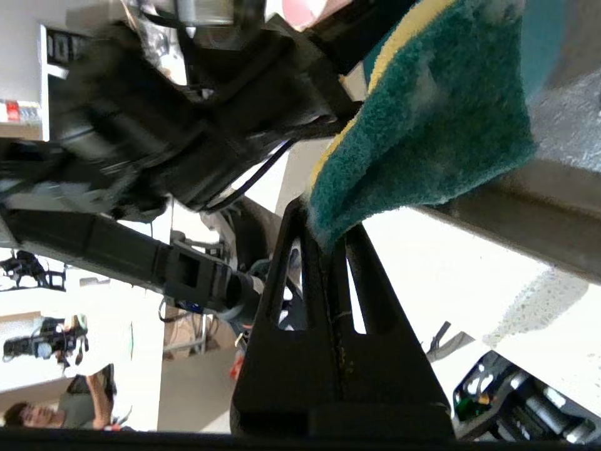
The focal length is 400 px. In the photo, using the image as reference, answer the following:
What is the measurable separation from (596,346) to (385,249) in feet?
0.715

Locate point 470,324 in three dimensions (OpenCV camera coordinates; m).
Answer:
(0.165, 0.096, 0.402)

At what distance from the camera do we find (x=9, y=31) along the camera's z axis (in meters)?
1.223

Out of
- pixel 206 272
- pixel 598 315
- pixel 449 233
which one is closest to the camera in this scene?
pixel 598 315

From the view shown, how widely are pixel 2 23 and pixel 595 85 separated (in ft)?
5.056

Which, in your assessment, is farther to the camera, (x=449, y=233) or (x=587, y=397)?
(x=449, y=233)

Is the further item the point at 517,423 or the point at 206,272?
the point at 517,423

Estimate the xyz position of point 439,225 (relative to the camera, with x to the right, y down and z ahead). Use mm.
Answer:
(143, 0, 427)

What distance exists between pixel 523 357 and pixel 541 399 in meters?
0.770

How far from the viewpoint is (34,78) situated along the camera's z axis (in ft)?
4.177

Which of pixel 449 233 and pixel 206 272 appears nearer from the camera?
pixel 449 233

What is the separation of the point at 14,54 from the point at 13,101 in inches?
5.79

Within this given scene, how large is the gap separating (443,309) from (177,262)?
335 millimetres

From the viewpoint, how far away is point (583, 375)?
0.327 m

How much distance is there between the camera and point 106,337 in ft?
5.315

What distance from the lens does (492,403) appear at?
3.402 feet

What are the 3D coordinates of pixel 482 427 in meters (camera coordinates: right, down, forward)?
(0.426, 0.473, 0.961)

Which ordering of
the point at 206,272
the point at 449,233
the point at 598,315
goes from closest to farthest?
the point at 598,315 < the point at 449,233 < the point at 206,272

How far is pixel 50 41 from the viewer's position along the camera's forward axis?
1.031 metres

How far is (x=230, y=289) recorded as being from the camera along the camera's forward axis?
2.037 ft

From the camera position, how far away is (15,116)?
125.4 cm

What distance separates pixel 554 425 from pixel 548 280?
0.826m

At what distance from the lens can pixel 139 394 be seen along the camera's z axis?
5.119ft
